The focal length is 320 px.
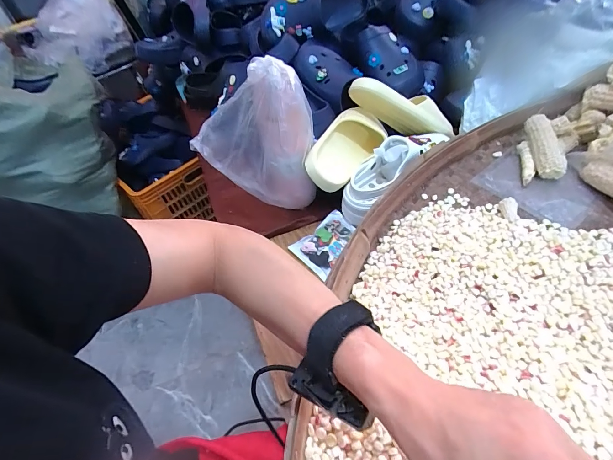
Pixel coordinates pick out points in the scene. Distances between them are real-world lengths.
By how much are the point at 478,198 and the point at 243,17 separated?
926mm

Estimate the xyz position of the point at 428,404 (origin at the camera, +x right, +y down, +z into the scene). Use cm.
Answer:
(6.6, 9.5, 17.7)

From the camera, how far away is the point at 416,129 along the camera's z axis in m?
0.629

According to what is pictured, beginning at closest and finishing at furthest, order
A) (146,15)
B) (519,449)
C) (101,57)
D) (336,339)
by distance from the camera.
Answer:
(519,449) < (336,339) < (146,15) < (101,57)

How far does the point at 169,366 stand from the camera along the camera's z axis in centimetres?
110.8

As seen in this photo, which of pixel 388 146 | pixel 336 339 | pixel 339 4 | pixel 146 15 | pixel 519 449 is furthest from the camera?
pixel 146 15

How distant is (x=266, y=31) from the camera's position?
0.759m

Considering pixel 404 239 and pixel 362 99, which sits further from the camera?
pixel 362 99

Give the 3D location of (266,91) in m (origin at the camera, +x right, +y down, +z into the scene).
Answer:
(-0.057, -0.199, 0.465)

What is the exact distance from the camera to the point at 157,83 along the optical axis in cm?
120.2

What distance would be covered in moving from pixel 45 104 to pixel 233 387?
3.198 feet

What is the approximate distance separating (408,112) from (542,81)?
9.04 inches

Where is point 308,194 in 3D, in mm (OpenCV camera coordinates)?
(3, -63, 578)

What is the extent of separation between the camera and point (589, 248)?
43.4cm

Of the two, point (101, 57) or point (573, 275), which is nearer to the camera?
point (573, 275)

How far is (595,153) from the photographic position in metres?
0.489

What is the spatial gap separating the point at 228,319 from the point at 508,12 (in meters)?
1.160

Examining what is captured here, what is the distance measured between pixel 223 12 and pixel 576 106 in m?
0.972

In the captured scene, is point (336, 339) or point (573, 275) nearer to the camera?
point (336, 339)

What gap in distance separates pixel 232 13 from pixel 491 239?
996 millimetres

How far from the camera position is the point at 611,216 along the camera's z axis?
1.562 ft

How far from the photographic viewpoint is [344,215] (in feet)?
1.913

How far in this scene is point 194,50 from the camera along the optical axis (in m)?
0.942
